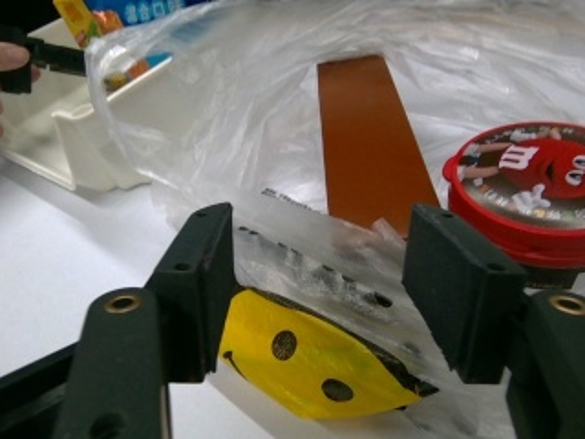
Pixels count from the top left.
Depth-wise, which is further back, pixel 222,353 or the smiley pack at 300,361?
pixel 222,353
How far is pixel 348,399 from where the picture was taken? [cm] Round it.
14 cm
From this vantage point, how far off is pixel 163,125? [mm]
307 mm
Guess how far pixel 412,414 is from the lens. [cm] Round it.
16 cm
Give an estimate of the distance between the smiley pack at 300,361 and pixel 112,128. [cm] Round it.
17 cm
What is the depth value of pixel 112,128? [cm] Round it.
22 cm
